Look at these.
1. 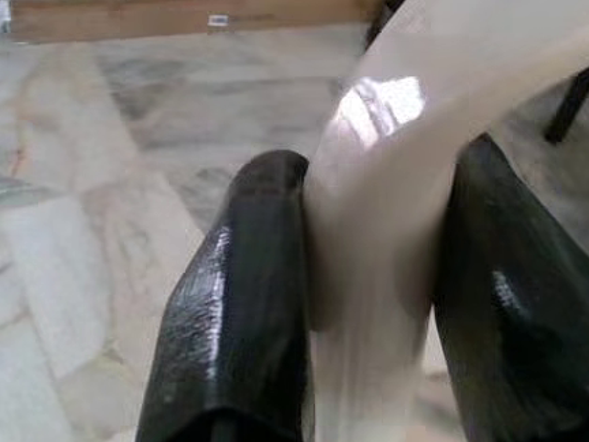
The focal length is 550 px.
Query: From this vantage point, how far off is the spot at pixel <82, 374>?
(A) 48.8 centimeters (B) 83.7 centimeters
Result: B
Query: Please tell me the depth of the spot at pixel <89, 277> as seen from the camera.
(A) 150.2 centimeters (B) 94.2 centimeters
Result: B
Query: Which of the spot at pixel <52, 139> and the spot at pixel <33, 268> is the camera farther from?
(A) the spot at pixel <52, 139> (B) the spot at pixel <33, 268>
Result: A
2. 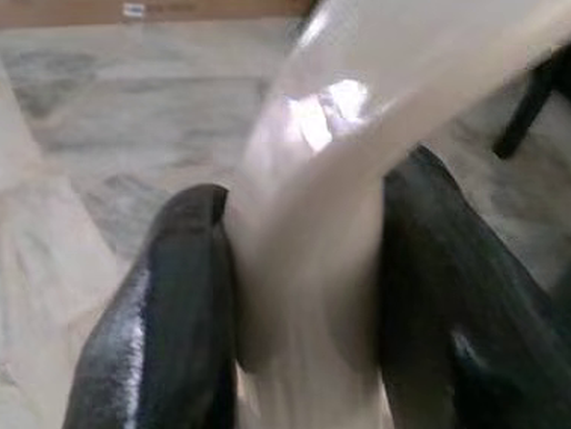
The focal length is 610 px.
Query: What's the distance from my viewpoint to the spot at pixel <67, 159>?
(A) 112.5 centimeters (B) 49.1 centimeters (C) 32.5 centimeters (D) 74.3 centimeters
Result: A
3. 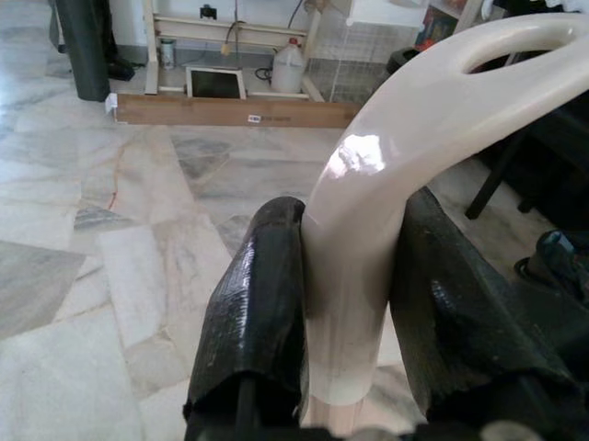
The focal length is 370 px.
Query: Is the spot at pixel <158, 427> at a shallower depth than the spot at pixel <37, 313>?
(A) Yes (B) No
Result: A
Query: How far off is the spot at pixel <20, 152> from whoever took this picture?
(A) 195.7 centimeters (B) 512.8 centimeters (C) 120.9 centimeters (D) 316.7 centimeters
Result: C
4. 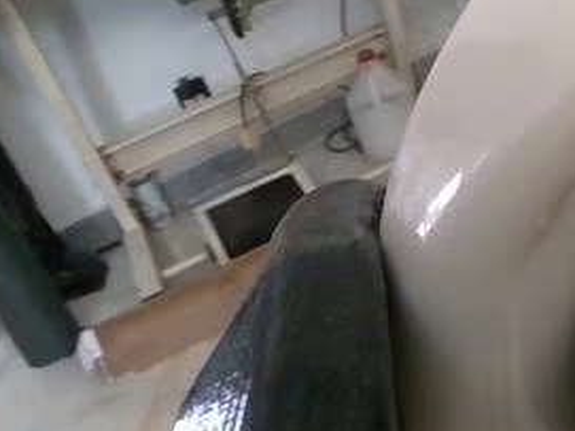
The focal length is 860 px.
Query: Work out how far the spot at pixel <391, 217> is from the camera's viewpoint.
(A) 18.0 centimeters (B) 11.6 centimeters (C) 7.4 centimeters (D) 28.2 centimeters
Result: C
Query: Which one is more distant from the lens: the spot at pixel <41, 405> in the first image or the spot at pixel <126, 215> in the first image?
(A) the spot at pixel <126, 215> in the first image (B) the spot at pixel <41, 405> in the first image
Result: A
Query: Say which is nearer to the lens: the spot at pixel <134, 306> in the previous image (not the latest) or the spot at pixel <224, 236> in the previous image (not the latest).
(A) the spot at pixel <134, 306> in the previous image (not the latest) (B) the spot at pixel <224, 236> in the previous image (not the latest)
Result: A
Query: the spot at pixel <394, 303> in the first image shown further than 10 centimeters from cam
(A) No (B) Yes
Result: A
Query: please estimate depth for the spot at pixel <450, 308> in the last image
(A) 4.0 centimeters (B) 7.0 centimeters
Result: B
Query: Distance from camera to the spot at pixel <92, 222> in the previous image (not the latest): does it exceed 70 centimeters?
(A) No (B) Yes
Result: B
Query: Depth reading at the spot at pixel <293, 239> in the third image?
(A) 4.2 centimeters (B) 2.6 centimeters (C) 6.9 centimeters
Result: C
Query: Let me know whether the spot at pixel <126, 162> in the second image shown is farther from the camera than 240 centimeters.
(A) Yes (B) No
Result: B
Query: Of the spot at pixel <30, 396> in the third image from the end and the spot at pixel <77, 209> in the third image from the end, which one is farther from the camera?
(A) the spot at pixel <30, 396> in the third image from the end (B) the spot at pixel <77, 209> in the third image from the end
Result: B
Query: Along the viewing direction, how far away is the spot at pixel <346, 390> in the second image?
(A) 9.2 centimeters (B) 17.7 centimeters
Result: A
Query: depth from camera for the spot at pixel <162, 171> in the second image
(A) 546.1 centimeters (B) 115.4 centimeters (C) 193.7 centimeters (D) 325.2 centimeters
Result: B
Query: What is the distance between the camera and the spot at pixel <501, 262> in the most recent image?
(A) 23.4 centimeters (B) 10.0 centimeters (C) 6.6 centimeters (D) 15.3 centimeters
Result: C
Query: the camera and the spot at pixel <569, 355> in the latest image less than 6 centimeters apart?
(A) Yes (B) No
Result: B
